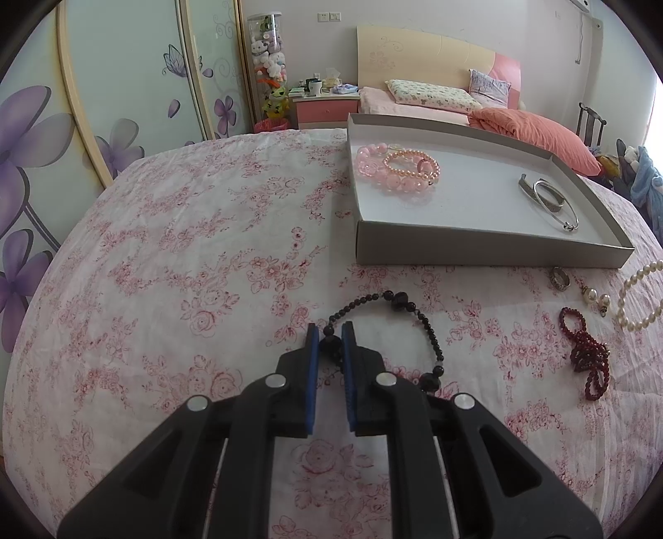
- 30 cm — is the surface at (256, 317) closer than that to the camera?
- yes
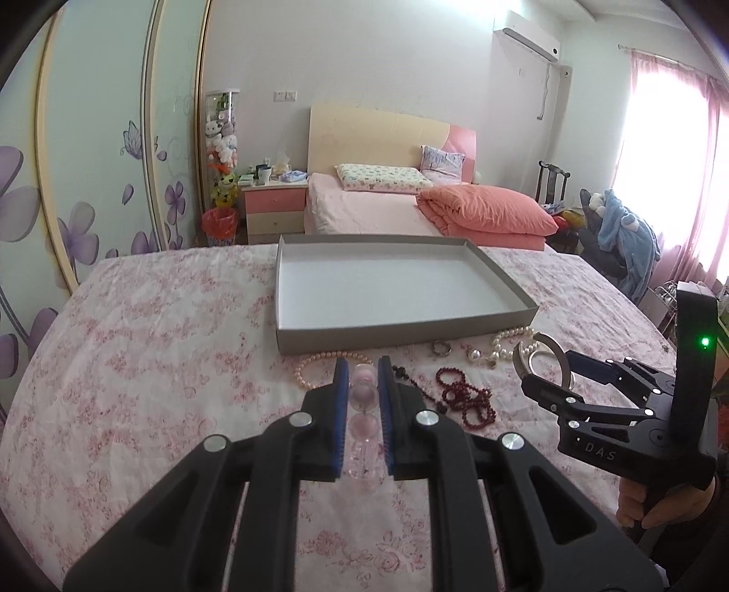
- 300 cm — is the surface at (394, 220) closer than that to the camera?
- yes
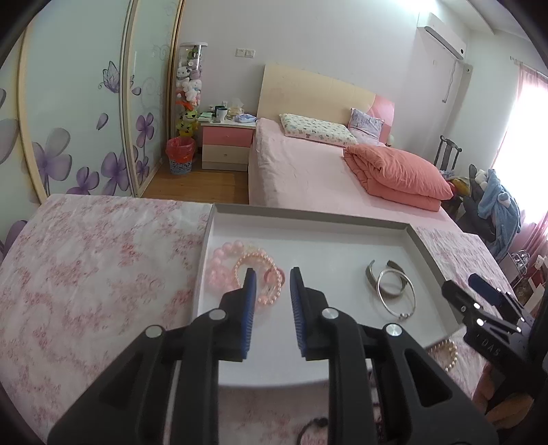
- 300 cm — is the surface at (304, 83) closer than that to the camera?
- yes
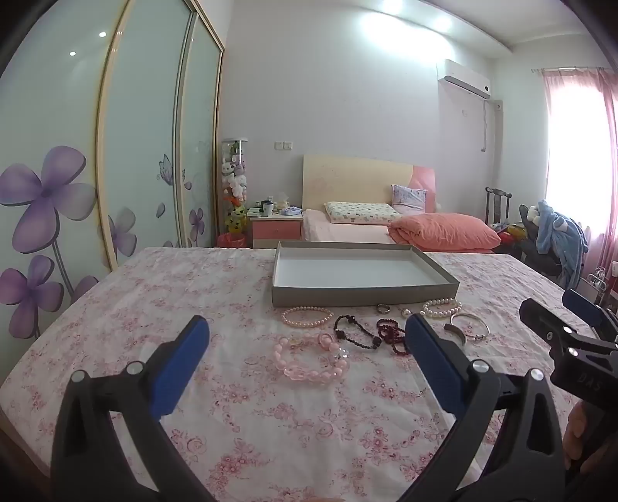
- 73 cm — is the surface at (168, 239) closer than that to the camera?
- no
